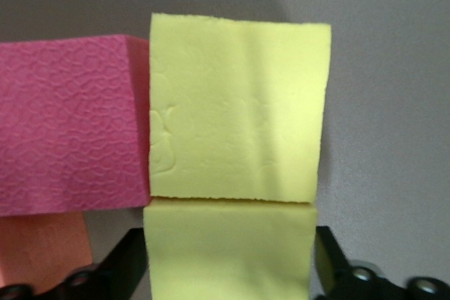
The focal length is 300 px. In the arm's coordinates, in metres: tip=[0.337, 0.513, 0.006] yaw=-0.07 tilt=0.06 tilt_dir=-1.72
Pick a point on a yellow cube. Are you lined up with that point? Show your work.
Yellow cube: at (230, 260)
Spot straight below the gripper: (230, 232)
Gap right in the picture: about 0.004 m
Gap up in the picture: about 0.016 m, ignoring height (the point only appears below the landing spot because of the viewpoint)
Picture right, in the arm's axes = (cos(yaw), sin(yaw)) = (cos(-0.07), sin(-0.07)) = (0.998, -0.070)
Picture up, in the arm's axes = (-sin(yaw), cos(yaw)) = (0.070, 0.998)
Move = gap right * picture right + gap up * picture up = 0.004 * (0.998, -0.070) + 0.016 * (0.070, 0.998) = (0.005, 0.016) m
New position = tip + move = (0.337, 0.513) + (0.005, 0.016) = (0.342, 0.529) m
Length of the move = sqrt(0.005^2 + 0.016^2) = 0.017 m
Lined up (within 0.02 m)? 0.017 < 0.02, so yes
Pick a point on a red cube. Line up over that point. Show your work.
Red cube: at (70, 121)
Spot straight below the gripper: (230, 232)
Gap right in the picture: about -0.052 m
Gap up in the picture: about 0.071 m
Picture right, in the arm's axes = (cos(yaw), sin(yaw)) = (cos(-0.07), sin(-0.07)) = (0.998, -0.070)
Picture up, in the arm's axes = (-sin(yaw), cos(yaw)) = (0.070, 0.998)
Move = gap right * picture right + gap up * picture up = -0.052 * (0.998, -0.070) + 0.071 * (0.070, 0.998) = (-0.047, 0.074) m
New position = tip + move = (0.337, 0.513) + (-0.047, 0.074) = (0.290, 0.587) m
Length of the move = sqrt((-0.047)^2 + 0.074^2) = 0.088 m
Already lined up (within 0.02 m)? 0.088 >= 0.02, so no
